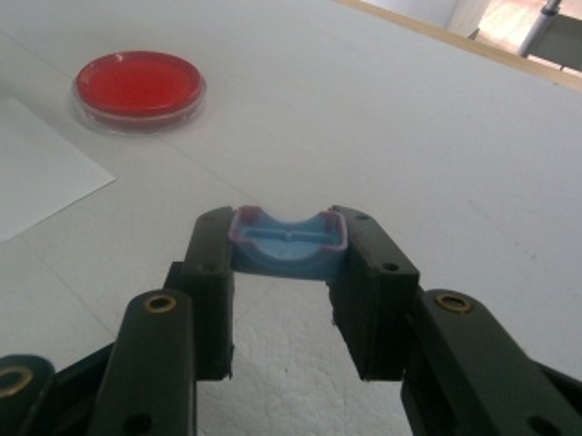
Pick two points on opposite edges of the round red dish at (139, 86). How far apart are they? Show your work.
Real size ≈ 7.4 cm
Opposite edges: (77, 92), (204, 86)
Size in the image = √((204 - 77)² + (92 - 86)²) = 127 px
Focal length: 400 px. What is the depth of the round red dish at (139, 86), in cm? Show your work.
Depth = focal length · real size / size in the image = 400 · 7.4 / 127 = 23.3 cm
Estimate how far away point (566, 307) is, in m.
0.172
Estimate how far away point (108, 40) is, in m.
0.307
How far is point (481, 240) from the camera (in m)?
0.196
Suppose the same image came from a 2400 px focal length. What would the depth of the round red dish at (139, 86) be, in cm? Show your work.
Depth = focal length · real size / size in the image = 2400 · 7.4 / 127 = 139.8 cm
